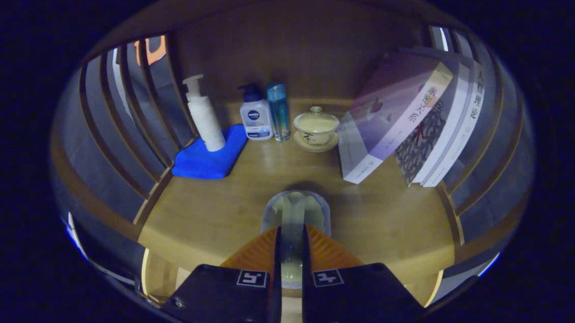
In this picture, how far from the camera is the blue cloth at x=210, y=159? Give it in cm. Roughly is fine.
27 centimetres

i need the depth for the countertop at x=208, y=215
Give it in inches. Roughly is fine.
8 inches

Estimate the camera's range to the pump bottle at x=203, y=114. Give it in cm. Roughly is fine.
27 centimetres

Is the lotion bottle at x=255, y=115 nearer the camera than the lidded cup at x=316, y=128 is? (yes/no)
no

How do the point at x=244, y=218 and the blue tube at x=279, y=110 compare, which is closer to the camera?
the point at x=244, y=218

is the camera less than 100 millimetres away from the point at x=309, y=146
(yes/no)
no

